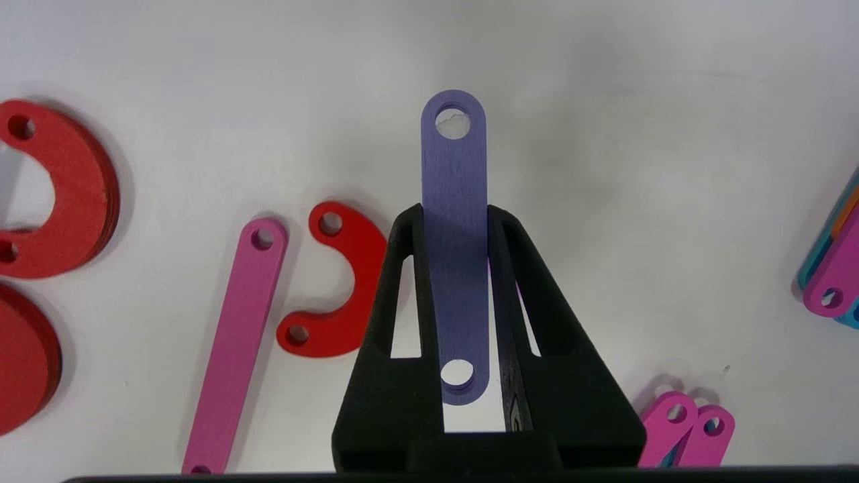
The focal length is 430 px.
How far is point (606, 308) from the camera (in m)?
0.20
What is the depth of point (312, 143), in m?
0.18
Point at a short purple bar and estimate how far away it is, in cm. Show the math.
Pixel: (454, 229)
Edges: (452, 90), (457, 404)
Span in pixels = sqrt((457 - 452)^2 + (404 - 90)^2) = 314 px
Physical span ≈ 9.3 cm
Depth = focal length * physical span / span in pixels = 430 * 9.3 / 314 = 12.7 cm
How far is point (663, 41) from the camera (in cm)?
18.0
